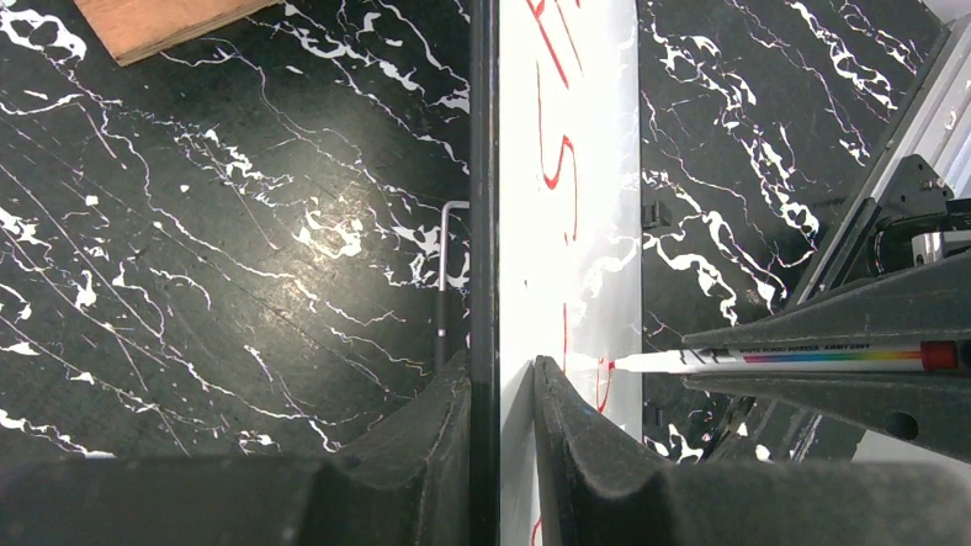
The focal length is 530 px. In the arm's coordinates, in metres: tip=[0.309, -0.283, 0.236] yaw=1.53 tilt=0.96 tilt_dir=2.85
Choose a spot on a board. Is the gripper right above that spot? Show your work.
Board: at (139, 27)
Where the gripper would land: (504, 364)
Gap right in the picture ≈ -0.154 m
Gap up in the picture ≈ 0.181 m
Picture right, in the arm's axes = (cos(yaw), sin(yaw)) = (cos(1.53), sin(1.53)) = (0.041, 0.999)
Picture up, in the arm's axes = (-sin(yaw), cos(yaw)) = (-0.999, 0.041)
Move = gap right × picture right + gap up × picture up = -0.154 × (0.041, 0.999) + 0.181 × (-0.999, 0.041) = (-0.187, -0.146) m
New position = tip + move = (0.309, -0.283) + (-0.187, -0.146) = (0.122, -0.429) m
Distance to move = √((-0.187)² + (-0.146)²) = 0.237 m
Lined up (within 0.02 m)? 0.237 ≥ 0.02, so no
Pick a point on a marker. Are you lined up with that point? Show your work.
Marker: at (930, 356)
Where the gripper would land: (504, 364)
Gap right in the picture ≈ 0.116 m
Gap up in the picture ≈ 0.002 m
Picture right, in the arm's axes = (cos(yaw), sin(yaw)) = (cos(1.53), sin(1.53)) = (0.041, 0.999)
Picture up, in the arm's axes = (-sin(yaw), cos(yaw)) = (-0.999, 0.041)
Move = gap right × picture right + gap up × picture up = 0.116 × (0.041, 0.999) + 0.002 × (-0.999, 0.041) = (0.003, 0.116) m
New position = tip + move = (0.309, -0.283) + (0.003, 0.116) = (0.312, -0.167) m
Distance to move = √(0.003² + 0.116²) = 0.116 m
Lined up (within 0.02 m)? 0.116 ≥ 0.02, so no
